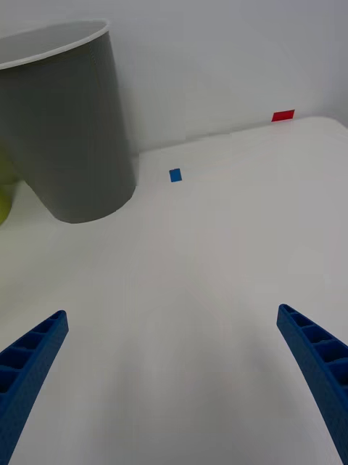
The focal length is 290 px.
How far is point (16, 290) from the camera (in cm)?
37.1
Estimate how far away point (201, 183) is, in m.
0.473
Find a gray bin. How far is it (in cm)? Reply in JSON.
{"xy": [64, 123], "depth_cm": 32.9}
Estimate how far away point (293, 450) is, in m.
0.220
